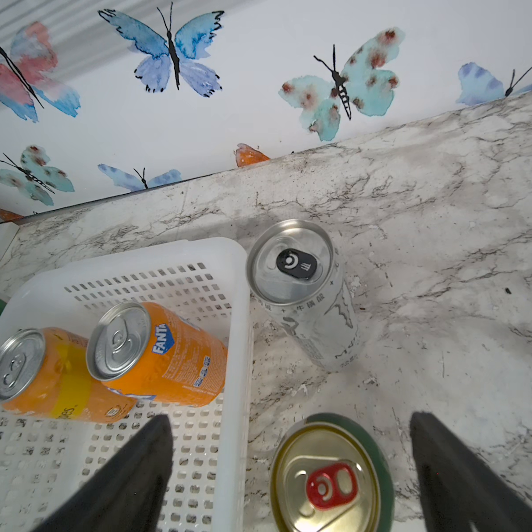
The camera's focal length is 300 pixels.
<question>Which object is more distant from the gripper's fingertips, the white basket at [5, 468] or the silver can at [295, 268]?</question>
<answer>the white basket</answer>
<question>To be centred horizontally in the shot, must the orange can at [156, 357] move to the right or to the left?</question>
<answer>right</answer>
<question>Judging by the image, which way, down or up, should the silver can at [295, 268] go to reach the orange can at [156, 357]?</question>
<answer>down</answer>
